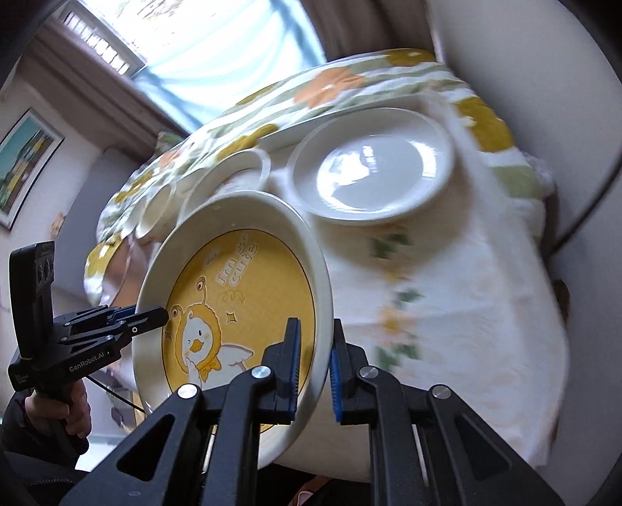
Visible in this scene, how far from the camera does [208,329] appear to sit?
0.169 metres

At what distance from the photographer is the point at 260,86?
1134 mm

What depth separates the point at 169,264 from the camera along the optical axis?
198mm

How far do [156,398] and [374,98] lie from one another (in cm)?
83.7

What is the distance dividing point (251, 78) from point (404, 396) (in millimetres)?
1593

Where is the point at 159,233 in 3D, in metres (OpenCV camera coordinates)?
(-0.253, -0.054, 0.334)

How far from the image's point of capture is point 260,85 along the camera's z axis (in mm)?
1122

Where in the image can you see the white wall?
[506, 47]

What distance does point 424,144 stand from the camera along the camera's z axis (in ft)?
0.759

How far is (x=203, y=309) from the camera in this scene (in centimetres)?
17.8

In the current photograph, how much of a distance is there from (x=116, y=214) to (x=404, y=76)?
1.494m

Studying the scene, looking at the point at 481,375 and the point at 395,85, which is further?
the point at 395,85

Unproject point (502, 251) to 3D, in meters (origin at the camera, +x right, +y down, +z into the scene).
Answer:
(0.158, -0.012, 0.152)

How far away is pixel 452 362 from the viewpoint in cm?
14.5

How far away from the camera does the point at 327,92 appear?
693mm

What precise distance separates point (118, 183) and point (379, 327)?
180.1 centimetres

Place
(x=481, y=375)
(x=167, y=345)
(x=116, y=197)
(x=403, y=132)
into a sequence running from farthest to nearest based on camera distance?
1. (x=116, y=197)
2. (x=403, y=132)
3. (x=167, y=345)
4. (x=481, y=375)

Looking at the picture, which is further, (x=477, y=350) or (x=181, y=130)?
(x=181, y=130)

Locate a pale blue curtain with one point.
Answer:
(233,50)
